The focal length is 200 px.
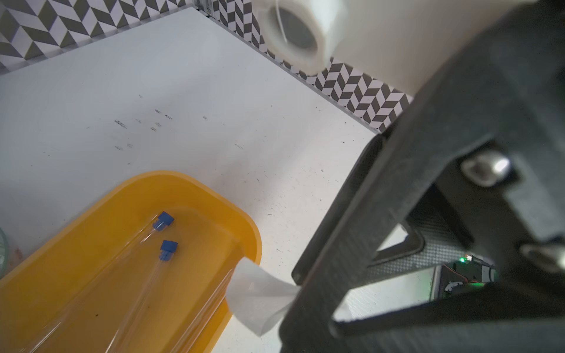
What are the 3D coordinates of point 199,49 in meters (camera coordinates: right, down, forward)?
(-0.202, -0.268, 0.408)

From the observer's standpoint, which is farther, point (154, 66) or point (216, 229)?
point (154, 66)

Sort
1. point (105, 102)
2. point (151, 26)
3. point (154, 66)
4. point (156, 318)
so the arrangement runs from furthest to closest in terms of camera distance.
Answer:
point (151, 26) → point (154, 66) → point (105, 102) → point (156, 318)

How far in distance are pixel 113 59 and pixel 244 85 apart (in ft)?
0.716

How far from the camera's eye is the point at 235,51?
43.8 centimetres

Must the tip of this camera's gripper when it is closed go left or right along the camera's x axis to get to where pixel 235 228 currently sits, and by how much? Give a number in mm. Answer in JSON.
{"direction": "left", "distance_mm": 80}

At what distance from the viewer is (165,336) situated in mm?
209

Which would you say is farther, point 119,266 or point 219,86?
point 219,86

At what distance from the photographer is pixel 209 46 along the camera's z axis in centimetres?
42.0

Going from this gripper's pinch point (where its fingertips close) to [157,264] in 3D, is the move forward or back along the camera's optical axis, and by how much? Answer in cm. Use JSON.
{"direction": "forward", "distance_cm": 13.7}

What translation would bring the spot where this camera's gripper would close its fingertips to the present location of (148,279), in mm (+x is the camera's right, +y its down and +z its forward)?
(-170, 48, 129)

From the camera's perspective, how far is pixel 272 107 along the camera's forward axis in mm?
394

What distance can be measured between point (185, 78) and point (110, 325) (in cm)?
36.2

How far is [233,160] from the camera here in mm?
320

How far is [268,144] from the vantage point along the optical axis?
35.3 centimetres

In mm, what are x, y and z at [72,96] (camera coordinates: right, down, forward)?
(-333, -127, 293)

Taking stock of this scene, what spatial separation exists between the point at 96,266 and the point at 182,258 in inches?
3.12

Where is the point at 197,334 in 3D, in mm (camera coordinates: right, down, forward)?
(-110, 151, 216)

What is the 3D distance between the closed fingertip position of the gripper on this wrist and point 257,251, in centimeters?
13.3

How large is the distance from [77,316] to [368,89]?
56.1cm

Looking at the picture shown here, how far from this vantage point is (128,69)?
1.115 ft

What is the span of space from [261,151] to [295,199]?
10.0 cm

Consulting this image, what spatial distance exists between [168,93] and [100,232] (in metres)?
0.241

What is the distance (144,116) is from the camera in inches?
12.25

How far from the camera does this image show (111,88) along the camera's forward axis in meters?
0.315

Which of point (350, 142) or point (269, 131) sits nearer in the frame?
point (269, 131)

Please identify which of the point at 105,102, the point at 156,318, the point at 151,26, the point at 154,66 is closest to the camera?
the point at 156,318
